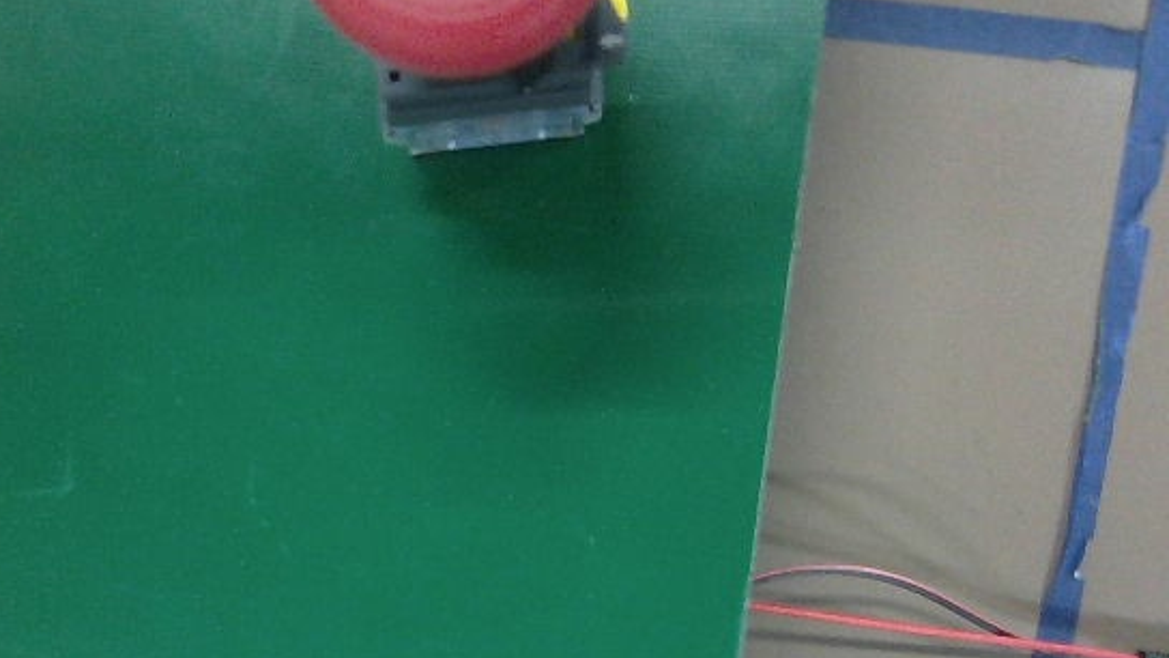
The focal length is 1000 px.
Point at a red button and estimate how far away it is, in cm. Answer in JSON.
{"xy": [441, 9], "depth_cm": 12.2}
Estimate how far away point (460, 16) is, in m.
0.122
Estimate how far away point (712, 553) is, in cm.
18.6
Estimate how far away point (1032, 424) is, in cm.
25.3
